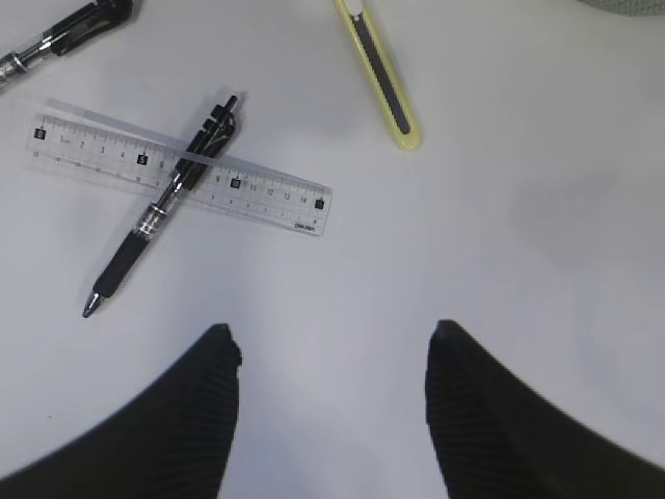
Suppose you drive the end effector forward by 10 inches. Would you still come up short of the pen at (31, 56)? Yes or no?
No.
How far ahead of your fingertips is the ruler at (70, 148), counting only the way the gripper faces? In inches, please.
The gripper's remaining advance to be level with the ruler at (70, 148) is 6.5 inches.
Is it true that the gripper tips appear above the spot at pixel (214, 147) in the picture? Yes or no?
No.
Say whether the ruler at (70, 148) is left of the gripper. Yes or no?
Yes.
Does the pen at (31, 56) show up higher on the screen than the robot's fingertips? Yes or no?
Yes.
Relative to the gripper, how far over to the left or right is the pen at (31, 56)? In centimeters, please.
The lateral move that lines the hand up with the pen at (31, 56) is 15.3 centimeters to the left.
